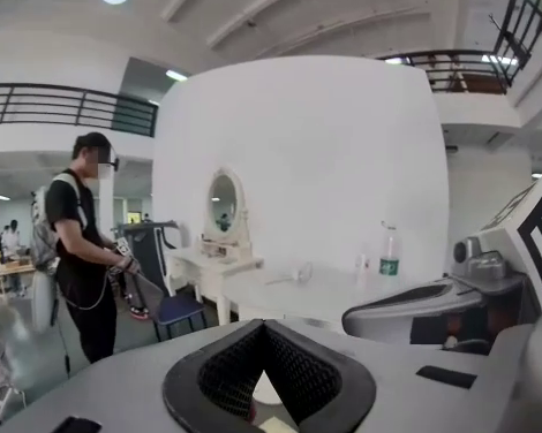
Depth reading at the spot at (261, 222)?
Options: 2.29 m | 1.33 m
1.33 m
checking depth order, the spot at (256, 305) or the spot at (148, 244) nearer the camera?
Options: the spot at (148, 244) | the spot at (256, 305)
the spot at (256, 305)
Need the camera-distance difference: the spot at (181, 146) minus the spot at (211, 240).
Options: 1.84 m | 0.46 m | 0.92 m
0.46 m
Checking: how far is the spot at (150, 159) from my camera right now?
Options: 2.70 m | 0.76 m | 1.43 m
2.70 m
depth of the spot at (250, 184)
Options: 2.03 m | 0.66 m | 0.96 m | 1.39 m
1.39 m
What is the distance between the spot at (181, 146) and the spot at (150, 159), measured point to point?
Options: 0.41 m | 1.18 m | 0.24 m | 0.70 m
1.18 m
